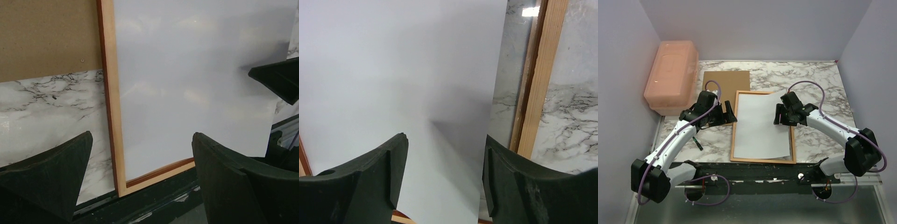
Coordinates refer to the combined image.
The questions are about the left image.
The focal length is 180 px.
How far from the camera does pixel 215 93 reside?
0.371 m

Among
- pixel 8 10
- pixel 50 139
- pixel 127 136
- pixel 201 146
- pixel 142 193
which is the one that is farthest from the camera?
pixel 142 193

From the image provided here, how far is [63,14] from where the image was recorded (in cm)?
20.7

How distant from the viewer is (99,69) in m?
0.248

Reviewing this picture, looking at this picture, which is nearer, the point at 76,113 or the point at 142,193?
the point at 76,113

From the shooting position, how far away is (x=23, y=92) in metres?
0.213

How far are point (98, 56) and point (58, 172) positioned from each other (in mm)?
182

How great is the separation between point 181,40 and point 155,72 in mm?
70

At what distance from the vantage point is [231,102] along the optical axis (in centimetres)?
40.3

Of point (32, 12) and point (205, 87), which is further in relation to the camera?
point (205, 87)

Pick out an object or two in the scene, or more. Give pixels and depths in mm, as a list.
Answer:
- frame rail [110, 93]: 242 mm

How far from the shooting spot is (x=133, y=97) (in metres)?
0.285

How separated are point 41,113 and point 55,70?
2.22 inches

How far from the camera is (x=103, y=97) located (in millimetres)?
262

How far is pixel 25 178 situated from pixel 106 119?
0.206 meters

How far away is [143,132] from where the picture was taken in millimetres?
314

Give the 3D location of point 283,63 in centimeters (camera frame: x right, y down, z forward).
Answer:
(19.2, -7.3, 26.2)

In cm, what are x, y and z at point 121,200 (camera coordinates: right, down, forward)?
(-5.4, 15.9, 33.6)
